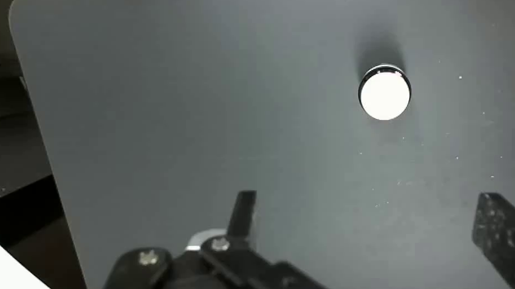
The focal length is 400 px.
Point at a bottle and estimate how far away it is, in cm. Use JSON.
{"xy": [384, 96], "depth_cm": 46.8}
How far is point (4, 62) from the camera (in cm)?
144.6
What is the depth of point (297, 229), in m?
0.67
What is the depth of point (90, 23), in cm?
63.2
